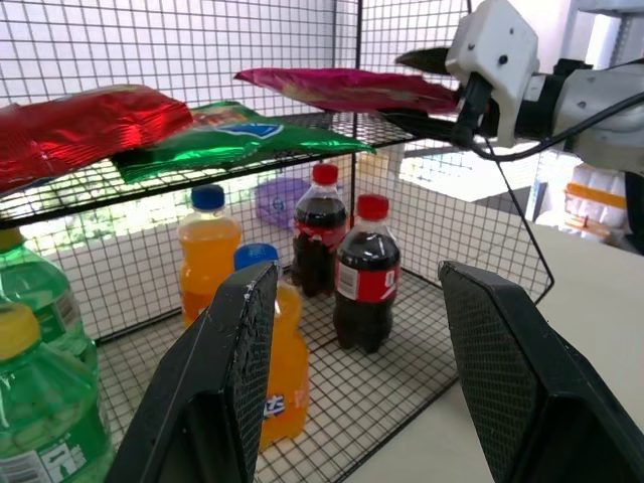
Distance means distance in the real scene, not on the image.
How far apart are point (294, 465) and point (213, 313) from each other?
26.8 cm

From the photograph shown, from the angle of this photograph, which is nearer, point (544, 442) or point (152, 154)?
point (544, 442)

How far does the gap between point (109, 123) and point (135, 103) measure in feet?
0.051

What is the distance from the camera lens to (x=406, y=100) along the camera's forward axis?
0.308 meters

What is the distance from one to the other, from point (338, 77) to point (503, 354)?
0.945 ft

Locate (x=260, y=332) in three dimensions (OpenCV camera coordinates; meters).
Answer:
(-0.013, 0.018, 0.081)

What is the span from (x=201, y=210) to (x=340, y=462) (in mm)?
220

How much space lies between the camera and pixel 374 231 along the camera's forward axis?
0.339 m

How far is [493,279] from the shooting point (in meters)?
0.083

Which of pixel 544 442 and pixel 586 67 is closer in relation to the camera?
pixel 544 442

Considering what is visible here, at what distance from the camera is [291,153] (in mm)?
230

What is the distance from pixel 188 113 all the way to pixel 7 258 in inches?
7.09

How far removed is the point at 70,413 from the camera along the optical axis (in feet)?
0.649

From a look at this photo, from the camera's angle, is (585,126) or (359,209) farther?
(359,209)

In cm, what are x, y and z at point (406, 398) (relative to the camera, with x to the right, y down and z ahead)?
(7.3, 13.8, 35.1)

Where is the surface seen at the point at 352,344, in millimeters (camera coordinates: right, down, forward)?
(28, 97, 382)

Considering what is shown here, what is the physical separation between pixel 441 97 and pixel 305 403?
0.244 meters

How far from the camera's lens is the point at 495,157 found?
289 mm

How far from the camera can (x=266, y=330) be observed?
0.087 metres

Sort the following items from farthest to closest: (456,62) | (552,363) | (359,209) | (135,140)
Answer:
(359,209) > (456,62) > (135,140) > (552,363)

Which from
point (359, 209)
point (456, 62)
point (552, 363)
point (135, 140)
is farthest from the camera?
point (359, 209)

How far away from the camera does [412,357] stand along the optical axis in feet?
1.299

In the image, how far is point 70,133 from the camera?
6.26 inches
